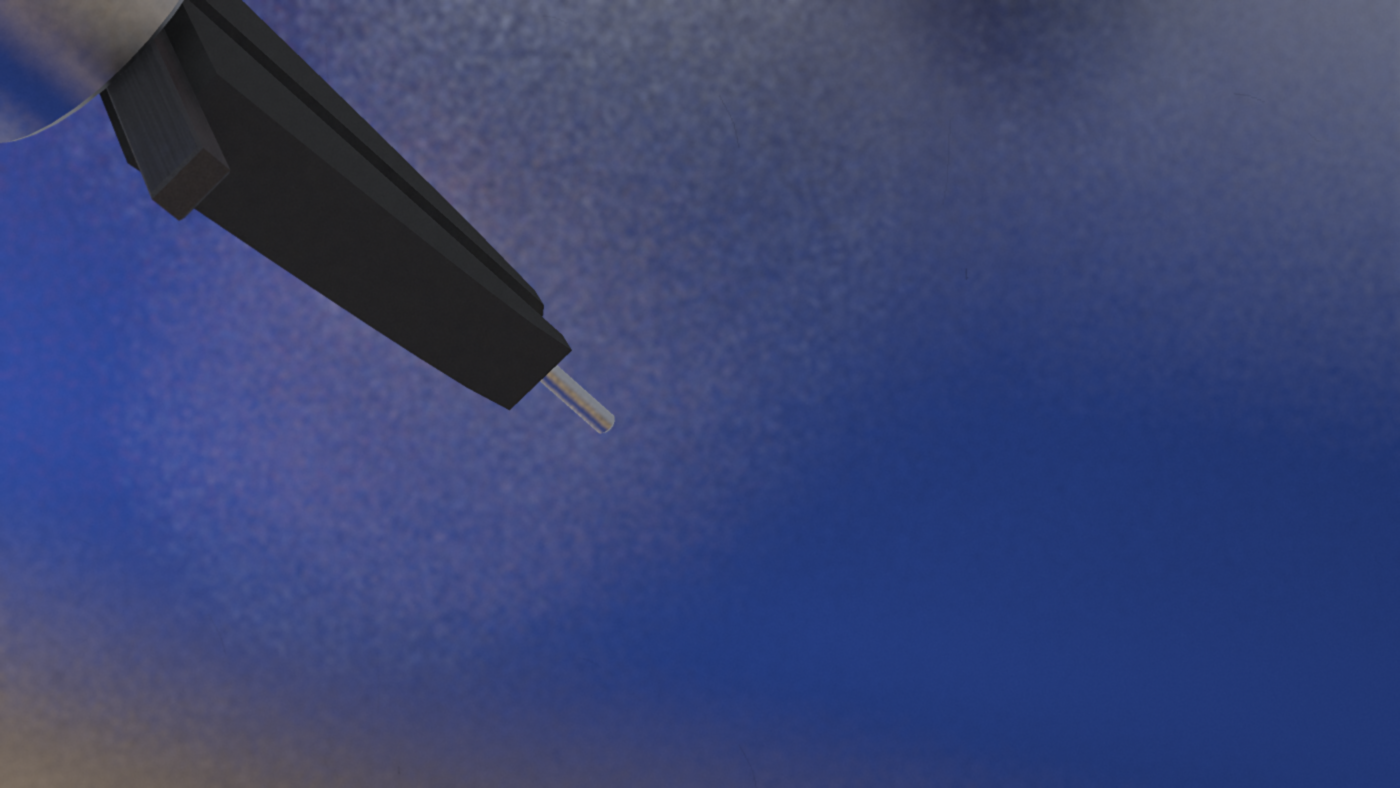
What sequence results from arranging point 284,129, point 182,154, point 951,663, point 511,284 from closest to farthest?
point 182,154, point 284,129, point 511,284, point 951,663

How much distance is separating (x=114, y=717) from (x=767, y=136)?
27.2cm

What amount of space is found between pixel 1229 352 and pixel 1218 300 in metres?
0.01

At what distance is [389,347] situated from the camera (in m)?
0.65

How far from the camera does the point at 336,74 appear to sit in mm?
627

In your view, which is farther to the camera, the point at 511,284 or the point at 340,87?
the point at 340,87

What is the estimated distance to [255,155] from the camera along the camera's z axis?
1.316 ft

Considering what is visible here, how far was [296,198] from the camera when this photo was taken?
0.41 metres

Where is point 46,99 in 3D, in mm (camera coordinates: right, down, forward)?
(-92, -42, 394)

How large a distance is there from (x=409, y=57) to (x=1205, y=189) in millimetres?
184

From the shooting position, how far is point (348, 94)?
0.63 meters

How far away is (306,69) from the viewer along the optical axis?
0.46 m

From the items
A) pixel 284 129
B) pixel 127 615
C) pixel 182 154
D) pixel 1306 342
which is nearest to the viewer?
pixel 182 154

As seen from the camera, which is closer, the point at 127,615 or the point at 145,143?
the point at 145,143

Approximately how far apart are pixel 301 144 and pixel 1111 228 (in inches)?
7.78

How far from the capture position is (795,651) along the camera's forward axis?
61.9cm

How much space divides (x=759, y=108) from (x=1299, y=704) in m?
0.16

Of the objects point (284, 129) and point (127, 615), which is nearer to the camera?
point (284, 129)

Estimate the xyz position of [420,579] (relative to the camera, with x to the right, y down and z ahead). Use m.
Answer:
(-0.067, 0.044, 0.668)

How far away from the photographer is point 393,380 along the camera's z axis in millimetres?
650

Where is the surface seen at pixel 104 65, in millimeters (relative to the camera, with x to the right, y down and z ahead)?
(-84, -46, 392)

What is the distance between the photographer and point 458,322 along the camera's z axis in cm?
44.2

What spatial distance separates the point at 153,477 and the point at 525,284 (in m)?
0.25
